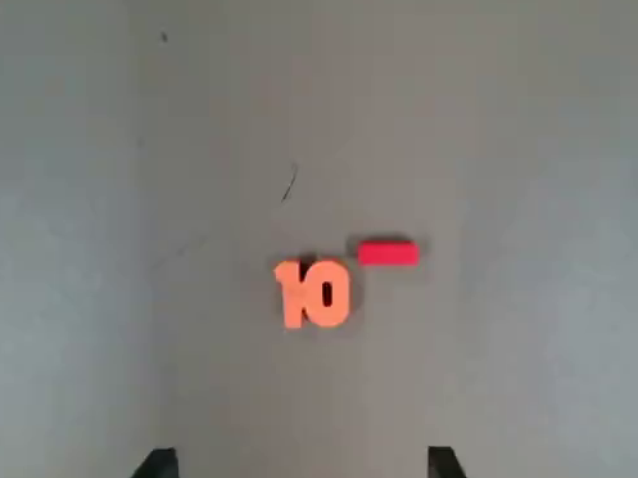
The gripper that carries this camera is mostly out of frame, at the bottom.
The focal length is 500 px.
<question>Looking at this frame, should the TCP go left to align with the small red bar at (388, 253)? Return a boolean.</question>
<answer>false</answer>
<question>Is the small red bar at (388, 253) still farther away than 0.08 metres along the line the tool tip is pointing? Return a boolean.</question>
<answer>true</answer>
